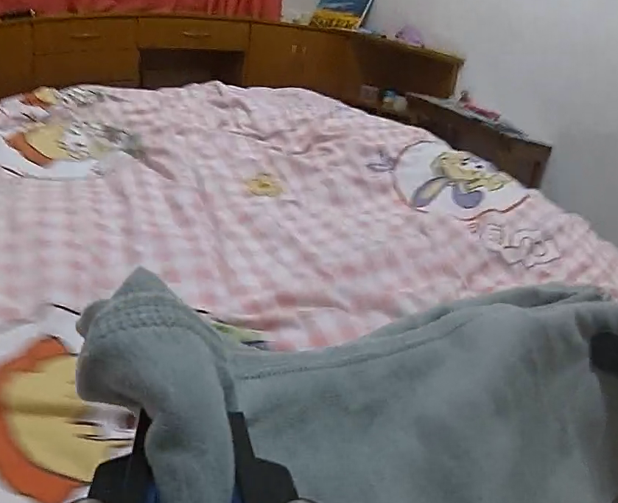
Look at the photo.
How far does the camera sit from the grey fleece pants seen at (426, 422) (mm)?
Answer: I'd say 174mm.
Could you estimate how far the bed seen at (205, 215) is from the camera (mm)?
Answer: 567mm or so.
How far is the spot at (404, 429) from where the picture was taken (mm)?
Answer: That's 170mm.
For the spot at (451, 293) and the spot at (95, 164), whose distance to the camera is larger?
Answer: The spot at (95, 164) is more distant.
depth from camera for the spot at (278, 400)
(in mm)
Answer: Roughly 158mm.
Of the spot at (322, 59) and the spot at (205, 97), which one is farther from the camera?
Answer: The spot at (322, 59) is the farther one.
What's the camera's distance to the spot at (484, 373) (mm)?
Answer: That's 192mm.
